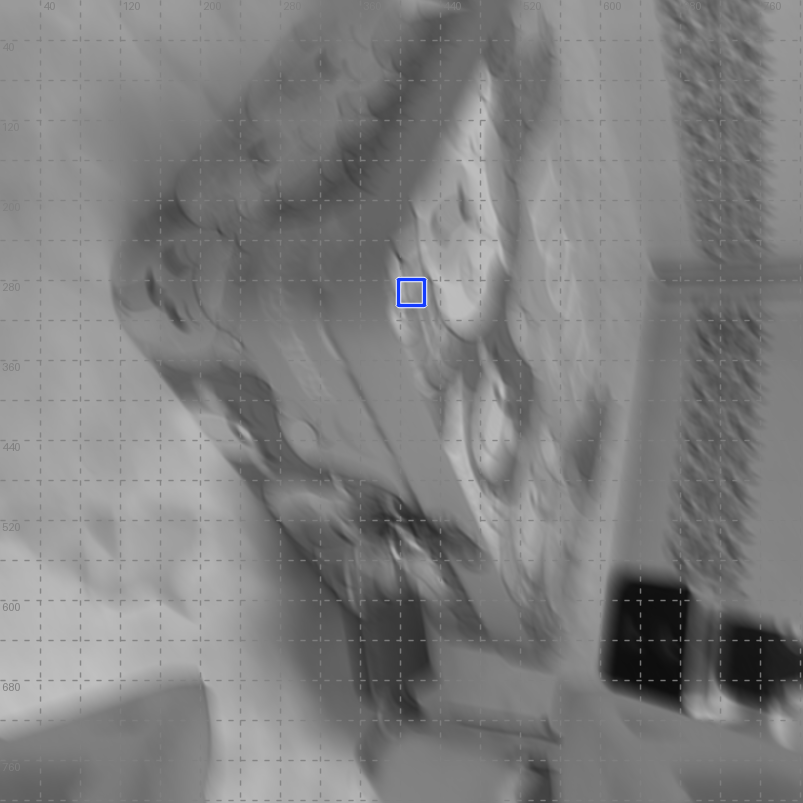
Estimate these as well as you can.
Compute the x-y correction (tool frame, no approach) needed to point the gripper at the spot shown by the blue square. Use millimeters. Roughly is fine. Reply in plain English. To aim the arm at the spot shown by the blue square, jog it 5 millimeters right and 31 millimeters up.
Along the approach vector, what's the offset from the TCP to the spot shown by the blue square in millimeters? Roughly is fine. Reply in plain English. The along-axis distance from the fingertips to the spot shown by the blue square works out to 78 millimeters.
